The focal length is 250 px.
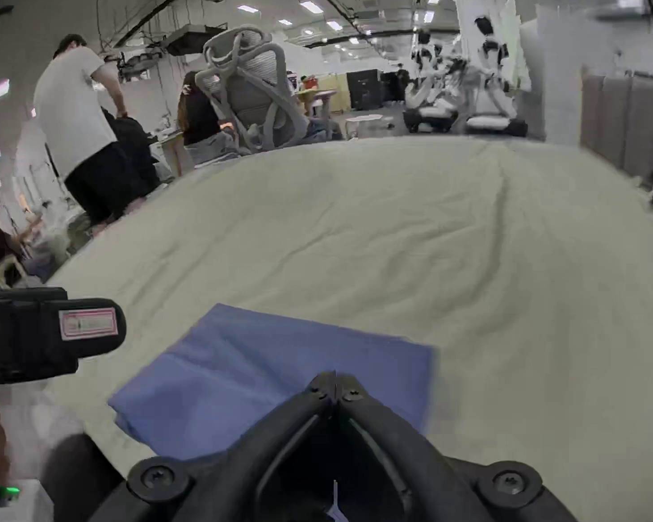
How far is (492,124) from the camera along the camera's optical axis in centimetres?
203.2

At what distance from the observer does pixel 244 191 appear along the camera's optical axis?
0.67m

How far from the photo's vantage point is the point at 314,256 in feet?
1.13

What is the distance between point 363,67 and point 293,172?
7574 mm

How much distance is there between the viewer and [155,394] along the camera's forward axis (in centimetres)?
19.9

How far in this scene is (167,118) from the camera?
2216mm

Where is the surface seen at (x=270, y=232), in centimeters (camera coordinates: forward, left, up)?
(43.0, 9.6, 4.9)

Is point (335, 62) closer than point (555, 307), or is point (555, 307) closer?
point (555, 307)

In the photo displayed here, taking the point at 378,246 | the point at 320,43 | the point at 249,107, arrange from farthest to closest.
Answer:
the point at 320,43 > the point at 249,107 > the point at 378,246

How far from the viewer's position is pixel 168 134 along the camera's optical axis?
2.16 m

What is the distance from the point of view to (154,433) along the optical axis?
0.526 feet

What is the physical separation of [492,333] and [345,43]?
839.6cm

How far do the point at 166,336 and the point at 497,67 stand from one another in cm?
313.1

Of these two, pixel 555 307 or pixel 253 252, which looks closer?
pixel 555 307

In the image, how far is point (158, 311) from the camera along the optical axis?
0.32 m

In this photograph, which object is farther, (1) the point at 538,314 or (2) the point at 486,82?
(2) the point at 486,82

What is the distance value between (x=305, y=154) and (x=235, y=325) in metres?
0.79

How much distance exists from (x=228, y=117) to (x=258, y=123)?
20.5cm

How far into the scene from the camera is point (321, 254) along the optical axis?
0.34m

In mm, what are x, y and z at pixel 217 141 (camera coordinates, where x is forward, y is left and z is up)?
(1535, 760, 821)

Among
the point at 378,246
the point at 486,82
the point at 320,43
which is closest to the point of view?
the point at 378,246

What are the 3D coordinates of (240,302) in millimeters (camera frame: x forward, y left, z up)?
(296, 105, -51)

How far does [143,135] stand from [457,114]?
12.584ft
